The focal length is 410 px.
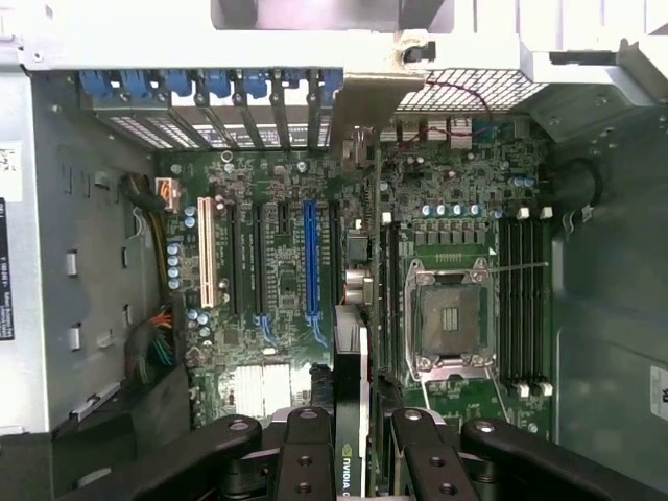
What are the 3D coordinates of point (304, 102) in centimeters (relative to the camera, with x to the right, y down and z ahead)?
(-1.6, -8.5, 22.8)

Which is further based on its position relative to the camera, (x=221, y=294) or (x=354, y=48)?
(x=221, y=294)

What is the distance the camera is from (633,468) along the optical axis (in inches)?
10.52

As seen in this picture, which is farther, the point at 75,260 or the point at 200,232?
the point at 200,232

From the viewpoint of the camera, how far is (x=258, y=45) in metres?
0.18

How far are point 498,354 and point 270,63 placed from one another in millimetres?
292

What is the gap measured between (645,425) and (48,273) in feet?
1.15

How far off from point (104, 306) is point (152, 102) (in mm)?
121

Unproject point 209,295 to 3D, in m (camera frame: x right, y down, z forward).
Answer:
(-0.097, 0.032, 0.321)

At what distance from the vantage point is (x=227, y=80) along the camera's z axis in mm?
210

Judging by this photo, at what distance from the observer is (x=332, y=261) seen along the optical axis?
33.7cm

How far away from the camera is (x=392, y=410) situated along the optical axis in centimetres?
11.7

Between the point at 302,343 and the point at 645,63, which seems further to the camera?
the point at 302,343

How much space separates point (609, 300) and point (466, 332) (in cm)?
10.7

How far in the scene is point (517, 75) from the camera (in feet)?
0.66

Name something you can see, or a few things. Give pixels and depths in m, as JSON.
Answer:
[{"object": "card", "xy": [351, 397], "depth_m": 0.130}]

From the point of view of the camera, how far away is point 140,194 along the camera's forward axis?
0.27 m

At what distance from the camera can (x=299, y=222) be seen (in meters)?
0.34
